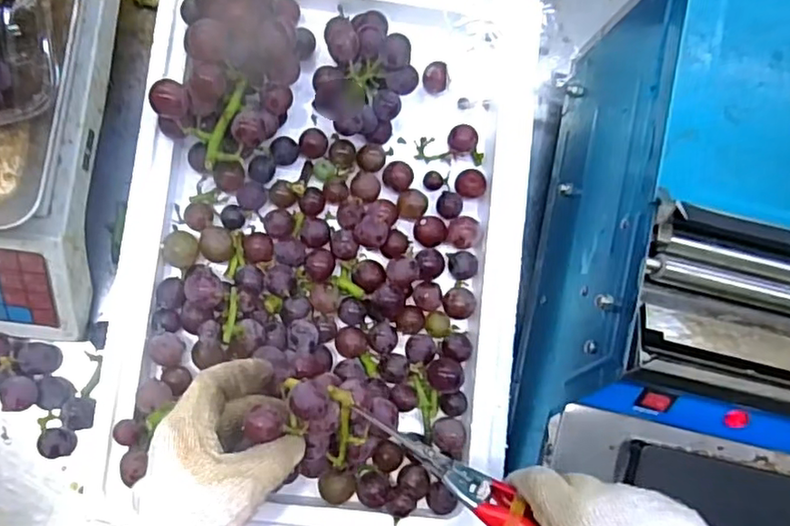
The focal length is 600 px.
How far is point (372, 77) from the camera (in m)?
0.427
